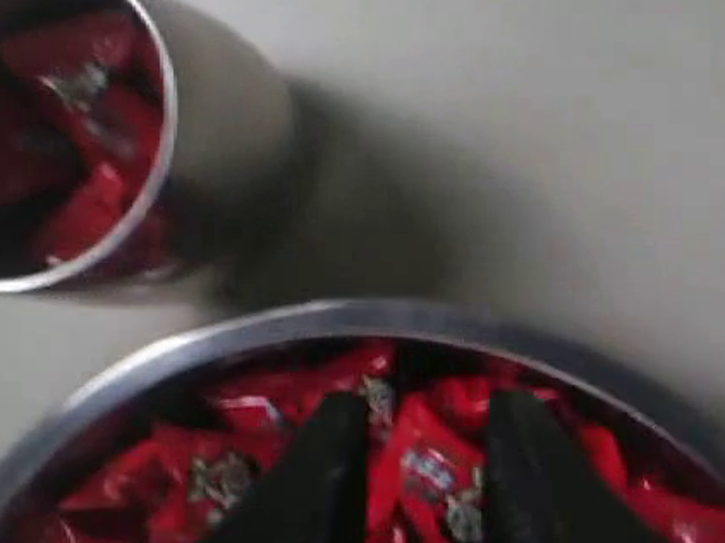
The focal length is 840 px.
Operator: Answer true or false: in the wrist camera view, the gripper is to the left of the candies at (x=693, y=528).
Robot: true
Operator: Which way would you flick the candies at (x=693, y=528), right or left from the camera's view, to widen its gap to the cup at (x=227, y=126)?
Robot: right
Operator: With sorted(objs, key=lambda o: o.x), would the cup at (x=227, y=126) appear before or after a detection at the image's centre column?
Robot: before
